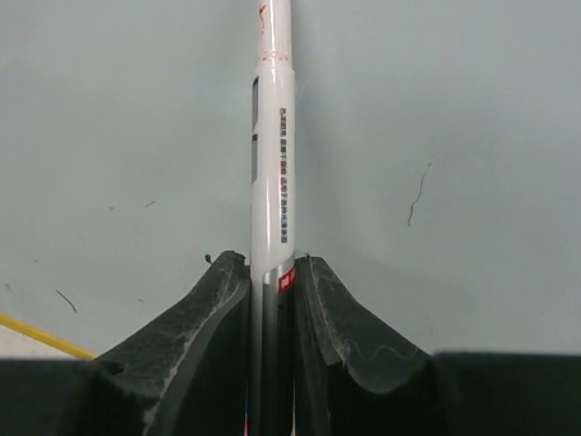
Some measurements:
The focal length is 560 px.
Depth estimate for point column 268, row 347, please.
That's 11.4 cm.
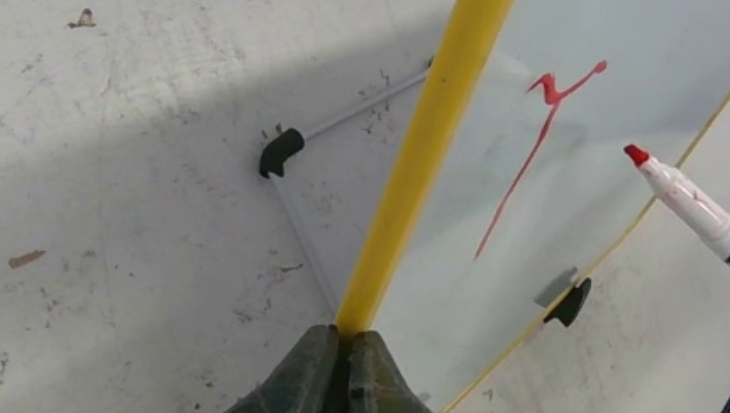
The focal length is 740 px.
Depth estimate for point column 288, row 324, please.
That's 31.8 cm.
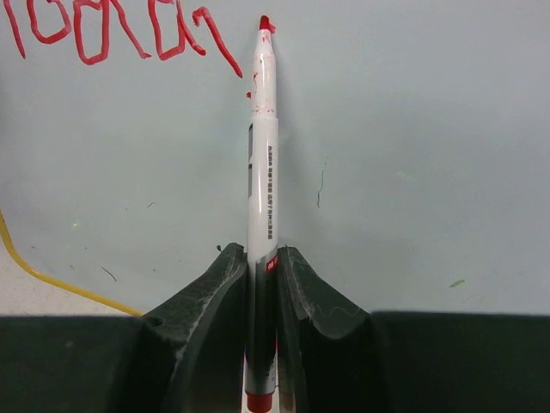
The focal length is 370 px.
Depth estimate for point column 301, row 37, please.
That's 12.8 cm.
